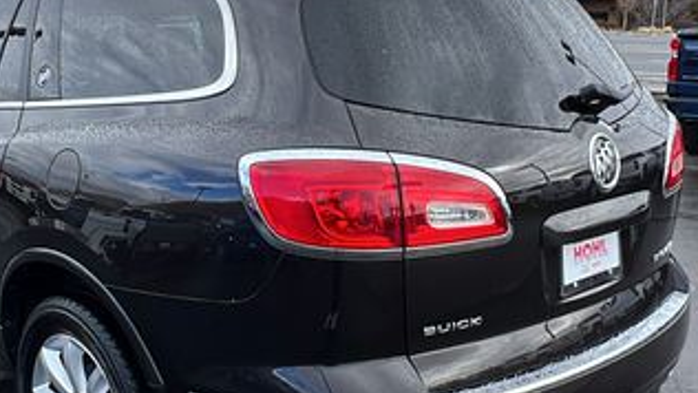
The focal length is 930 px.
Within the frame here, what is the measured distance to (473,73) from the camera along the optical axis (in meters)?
2.51

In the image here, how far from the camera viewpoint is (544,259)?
246 centimetres

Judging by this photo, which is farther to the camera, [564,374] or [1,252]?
[1,252]

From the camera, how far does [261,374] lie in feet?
7.24

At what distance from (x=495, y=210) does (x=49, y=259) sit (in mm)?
1315

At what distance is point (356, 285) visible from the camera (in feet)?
6.97

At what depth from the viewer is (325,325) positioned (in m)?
2.13

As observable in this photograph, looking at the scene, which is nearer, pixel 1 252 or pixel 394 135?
pixel 394 135

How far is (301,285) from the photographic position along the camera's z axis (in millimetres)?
2132

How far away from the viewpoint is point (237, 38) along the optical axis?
2.44 meters

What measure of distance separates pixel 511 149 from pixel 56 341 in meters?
1.51

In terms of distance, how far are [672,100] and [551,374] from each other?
26.6ft

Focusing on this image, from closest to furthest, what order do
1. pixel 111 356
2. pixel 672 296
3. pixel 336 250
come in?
pixel 336 250 → pixel 111 356 → pixel 672 296

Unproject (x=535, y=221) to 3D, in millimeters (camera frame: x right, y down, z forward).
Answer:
(465, 66, 2416)

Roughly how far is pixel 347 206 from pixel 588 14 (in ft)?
5.51

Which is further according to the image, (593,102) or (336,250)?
(593,102)

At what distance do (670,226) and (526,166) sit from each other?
0.96 meters

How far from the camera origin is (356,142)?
86.5 inches

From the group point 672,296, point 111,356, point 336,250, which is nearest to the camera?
point 336,250

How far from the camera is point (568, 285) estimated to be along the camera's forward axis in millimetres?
2566

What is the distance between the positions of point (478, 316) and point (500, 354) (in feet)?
0.40

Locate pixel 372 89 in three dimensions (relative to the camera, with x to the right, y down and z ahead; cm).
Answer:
(5, -26, 231)

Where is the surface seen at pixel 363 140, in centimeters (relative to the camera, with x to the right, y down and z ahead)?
(3, -13, 220)
